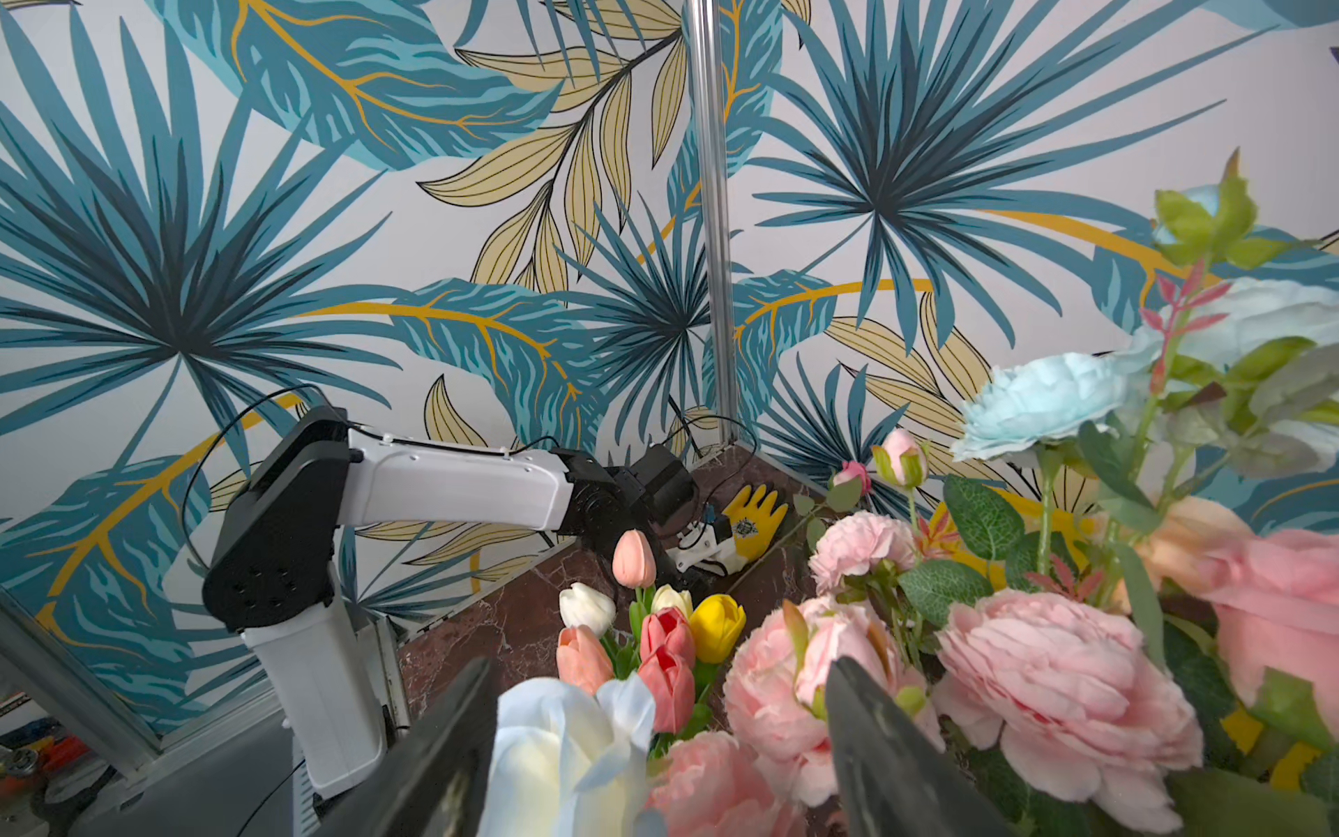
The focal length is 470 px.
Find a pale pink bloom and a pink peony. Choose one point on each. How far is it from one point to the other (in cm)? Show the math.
Pale pink bloom: at (867, 538), depth ≈ 28.1 cm
Pink peony: at (1053, 675), depth ≈ 16.4 cm
Gap across the image ≈ 2.0 cm
Depth gap = 28.1 - 16.4 = 11.7 cm
Distance = sqrt(gap across the image^2 + depth gap^2) = sqrt(2.0^2 + 11.7^2) = 11.9 cm
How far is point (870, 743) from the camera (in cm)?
7.5
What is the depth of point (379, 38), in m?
0.52
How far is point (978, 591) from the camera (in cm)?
22.5
